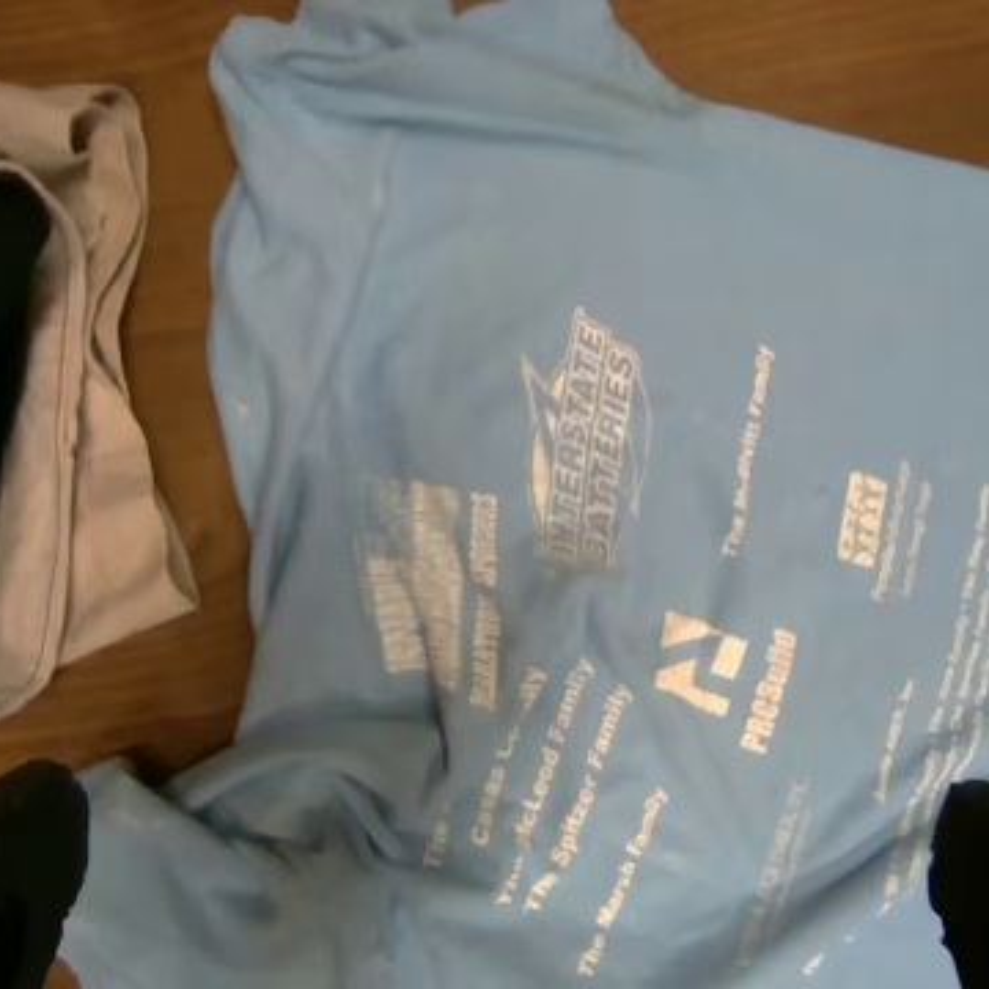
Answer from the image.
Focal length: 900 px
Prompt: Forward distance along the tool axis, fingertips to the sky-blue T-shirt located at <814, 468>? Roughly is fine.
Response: 30 centimetres

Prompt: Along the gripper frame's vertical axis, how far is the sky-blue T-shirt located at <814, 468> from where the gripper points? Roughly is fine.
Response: down: 10 centimetres

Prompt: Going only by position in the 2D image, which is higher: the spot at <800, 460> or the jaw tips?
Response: the spot at <800, 460>

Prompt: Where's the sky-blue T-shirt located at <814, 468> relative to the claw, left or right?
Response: right

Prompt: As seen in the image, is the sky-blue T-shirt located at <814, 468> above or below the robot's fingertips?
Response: above

